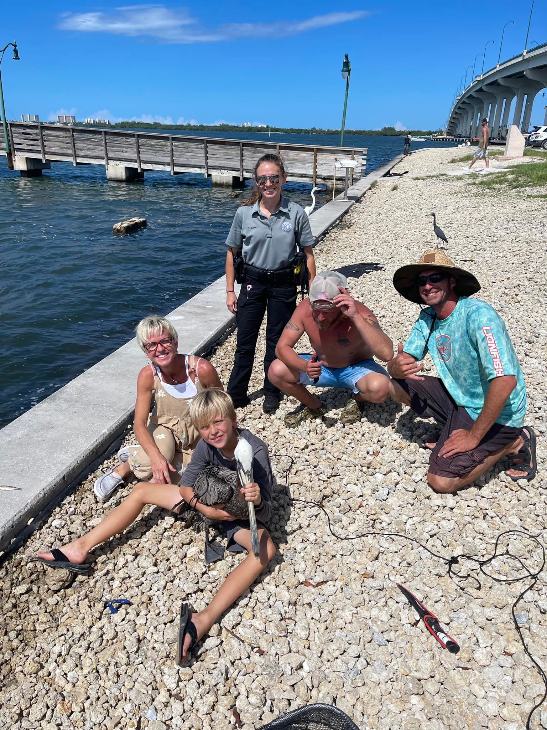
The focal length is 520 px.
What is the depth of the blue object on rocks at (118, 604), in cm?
291.6
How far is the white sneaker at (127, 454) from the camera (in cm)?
377.3
